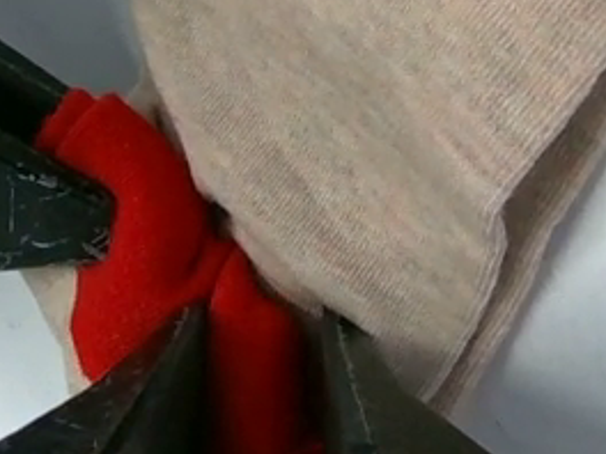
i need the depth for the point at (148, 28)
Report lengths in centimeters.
14.5 cm
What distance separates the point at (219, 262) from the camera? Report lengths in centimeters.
14.9 cm
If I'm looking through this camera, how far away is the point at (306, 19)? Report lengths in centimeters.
12.6 cm
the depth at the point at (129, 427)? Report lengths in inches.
3.8 in
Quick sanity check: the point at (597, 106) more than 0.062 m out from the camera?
Yes
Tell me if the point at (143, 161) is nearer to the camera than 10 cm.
No
